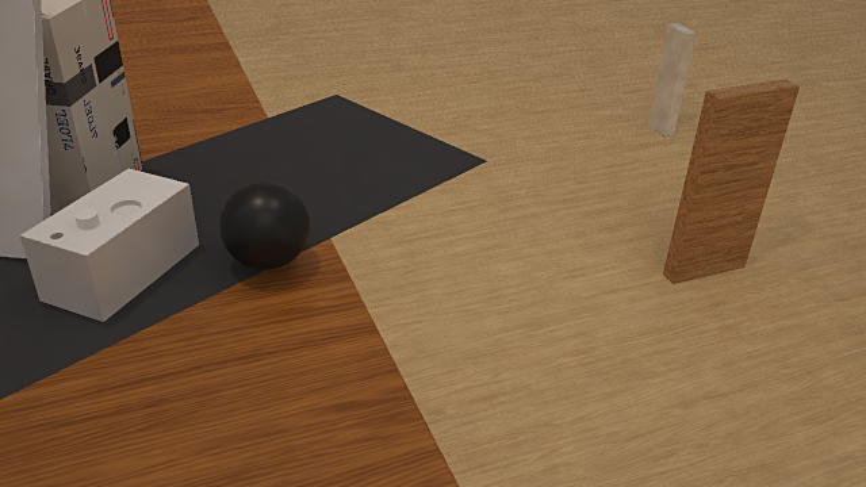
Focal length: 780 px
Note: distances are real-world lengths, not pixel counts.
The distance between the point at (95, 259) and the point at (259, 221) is 11.1 cm.
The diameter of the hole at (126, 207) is 2.2 cm.
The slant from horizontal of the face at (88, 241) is 0°.
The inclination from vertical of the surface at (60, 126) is 0°.
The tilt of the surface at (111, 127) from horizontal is 90°.
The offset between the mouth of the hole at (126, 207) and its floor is 0.4 cm.
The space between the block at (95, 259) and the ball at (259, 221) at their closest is 3.0 cm.
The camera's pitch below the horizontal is 33°.
